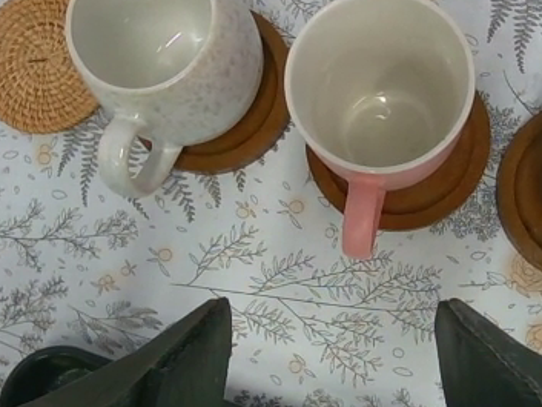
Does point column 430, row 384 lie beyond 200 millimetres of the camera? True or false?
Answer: true
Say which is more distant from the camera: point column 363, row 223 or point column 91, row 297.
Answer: point column 91, row 297
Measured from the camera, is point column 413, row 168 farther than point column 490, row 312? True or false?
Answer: false
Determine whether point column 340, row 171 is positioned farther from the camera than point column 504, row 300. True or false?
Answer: false
